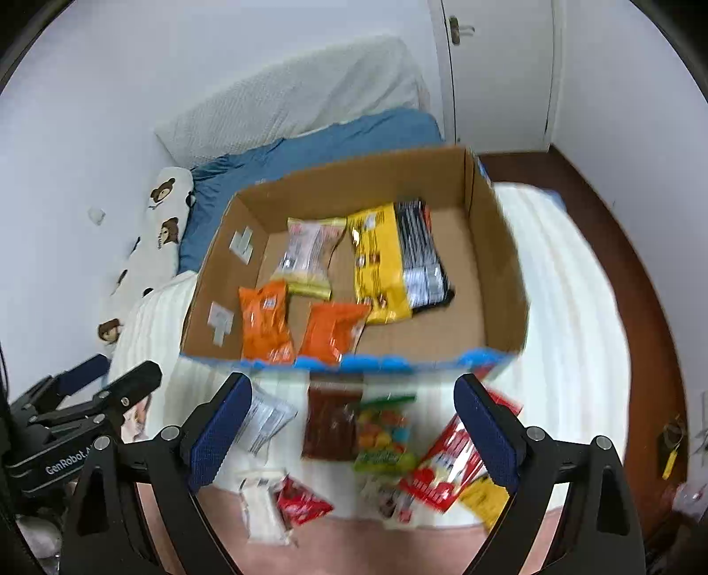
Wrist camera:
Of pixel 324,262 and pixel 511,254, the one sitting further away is pixel 324,262.
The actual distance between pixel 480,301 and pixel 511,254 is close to 9.9 cm.
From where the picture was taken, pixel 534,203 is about 34.7 cm away.
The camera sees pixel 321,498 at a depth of 25.3 cm.
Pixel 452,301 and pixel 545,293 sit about 12.6 cm from each other.
